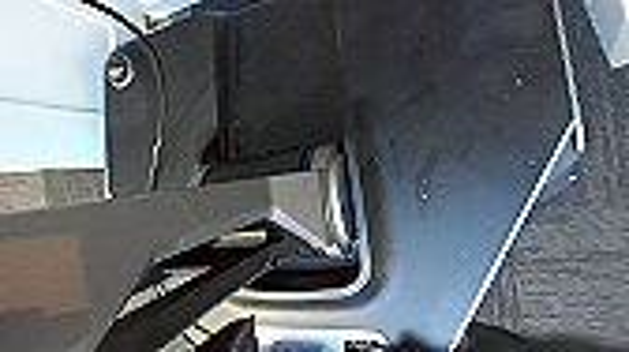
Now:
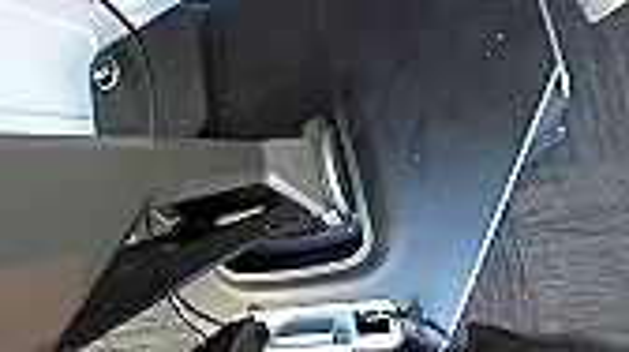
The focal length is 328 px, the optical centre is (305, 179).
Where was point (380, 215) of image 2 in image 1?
[380, 246]
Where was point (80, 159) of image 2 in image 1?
[89, 230]
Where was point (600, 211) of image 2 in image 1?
[602, 256]
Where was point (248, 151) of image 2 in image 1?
[253, 188]
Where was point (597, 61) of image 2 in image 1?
[614, 106]
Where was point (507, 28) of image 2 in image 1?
[526, 74]
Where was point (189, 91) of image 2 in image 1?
[201, 100]
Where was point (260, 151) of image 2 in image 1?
[265, 187]
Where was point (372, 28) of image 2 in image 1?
[391, 58]
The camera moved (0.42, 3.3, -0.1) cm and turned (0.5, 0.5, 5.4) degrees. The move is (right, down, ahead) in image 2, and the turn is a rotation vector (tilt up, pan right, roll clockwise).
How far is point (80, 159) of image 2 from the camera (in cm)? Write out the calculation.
In image 1: (89, 230)
Lens distortion: small
Corrected for the turn = (89, 230) rotated by (-0.5, -0.5, -5.4) degrees = (90, 254)
Disparity in y = 254 - 159 = 95 px
Pixels from centre = 254 - 179 = 75 px
Depth = (focal length · move down - pixels from centre · move ahead) / disparity = (328 · 3.3 - 75 · (-0.1)) / 95 = (1082.4 - (-7.5)) / 95 = 1089.9 / 95 = 11.5 cm
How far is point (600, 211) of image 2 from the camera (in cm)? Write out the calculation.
In image 1: (602, 256)
Lens distortion: small
Corrected for the turn = (602, 256) rotated by (-0.5, -0.5, -5.4) degrees = (603, 230)
Disparity in y = 230 - 211 = 19 px
Pixels from centre = 230 - 179 = 51 px
Depth = (focal length · move down - pixels from centre · move ahead) / disparity = (328 · 3.3 - 51 · (-0.1)) / 19 = (1082.4 - (-5.1)) / 19 = 1087.5 / 19 = 57.2 cm
